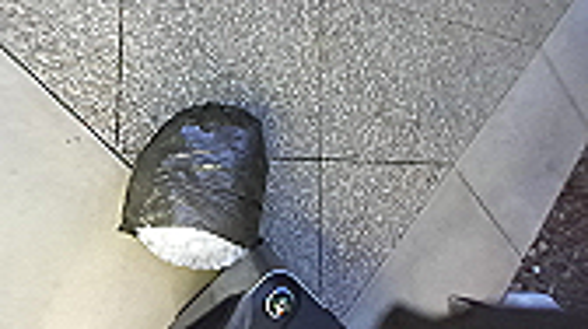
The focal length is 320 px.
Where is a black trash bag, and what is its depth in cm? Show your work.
Position in the image: (197, 183)
Edge pixels: (135, 171), (262, 196)
Size in pixels = √((262 − 135)² + (196 − 171)²) = 129 px
Physical size ≈ 27.4 cm
Distance = focal length × physical size / size in pixels = 320 × 27.4 / 129 = 68.0 cm
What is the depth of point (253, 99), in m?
0.968
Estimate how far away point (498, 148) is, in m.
1.448
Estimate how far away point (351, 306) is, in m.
1.096
